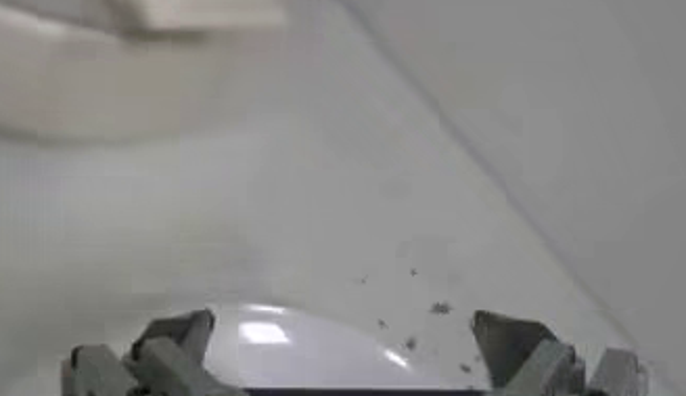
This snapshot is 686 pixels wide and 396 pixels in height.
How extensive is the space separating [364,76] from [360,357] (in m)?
0.252

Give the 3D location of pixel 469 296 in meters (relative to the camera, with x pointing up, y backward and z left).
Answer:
(-0.063, -0.454, -0.082)

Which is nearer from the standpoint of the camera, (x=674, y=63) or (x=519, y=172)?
(x=674, y=63)

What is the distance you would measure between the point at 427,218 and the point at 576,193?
14.1cm

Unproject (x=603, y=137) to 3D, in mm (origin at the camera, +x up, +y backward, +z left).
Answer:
(46, -520, -194)

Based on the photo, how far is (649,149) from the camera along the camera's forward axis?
1.627 feet

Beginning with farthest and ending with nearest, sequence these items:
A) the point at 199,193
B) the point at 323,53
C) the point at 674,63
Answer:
the point at 323,53 → the point at 674,63 → the point at 199,193

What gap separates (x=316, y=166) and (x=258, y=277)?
0.103m

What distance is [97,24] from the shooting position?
304 millimetres

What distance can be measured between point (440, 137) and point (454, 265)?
0.392 feet

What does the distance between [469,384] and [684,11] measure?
284 millimetres

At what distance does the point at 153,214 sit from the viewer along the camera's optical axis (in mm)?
375

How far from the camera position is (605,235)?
53.3 centimetres

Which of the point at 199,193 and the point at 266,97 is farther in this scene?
the point at 266,97

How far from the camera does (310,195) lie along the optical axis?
439 mm

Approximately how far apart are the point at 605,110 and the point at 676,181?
0.071m

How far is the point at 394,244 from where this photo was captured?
45.0 centimetres

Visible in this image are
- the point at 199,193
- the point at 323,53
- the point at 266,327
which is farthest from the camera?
the point at 323,53

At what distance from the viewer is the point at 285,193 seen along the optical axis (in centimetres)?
43.0

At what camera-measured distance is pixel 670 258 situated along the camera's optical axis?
50.0 centimetres

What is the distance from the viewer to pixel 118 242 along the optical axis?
1.165 feet

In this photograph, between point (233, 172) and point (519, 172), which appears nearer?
point (233, 172)

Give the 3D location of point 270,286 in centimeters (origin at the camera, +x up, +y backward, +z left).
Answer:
(-4.9, -38.4, 4.1)
